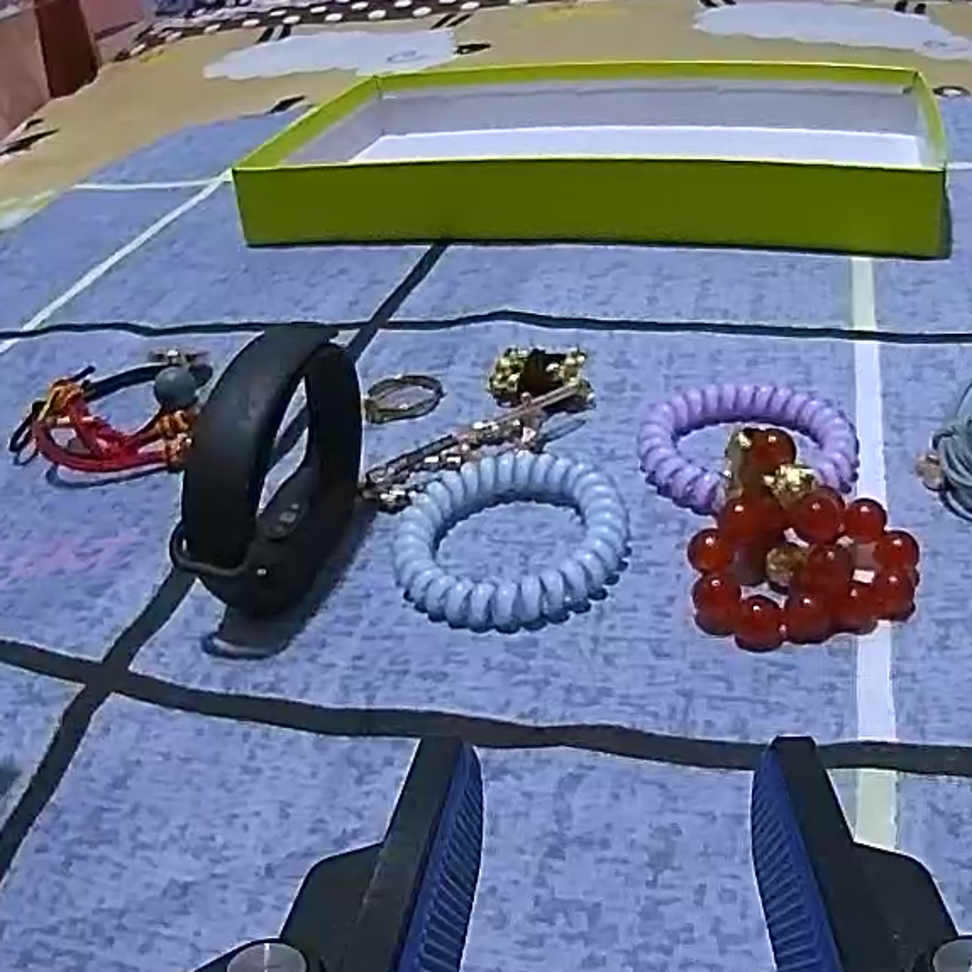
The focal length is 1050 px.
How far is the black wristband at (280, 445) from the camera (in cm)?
22.9
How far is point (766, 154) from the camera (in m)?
0.45
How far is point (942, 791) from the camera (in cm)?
17.0
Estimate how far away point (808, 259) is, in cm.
35.2
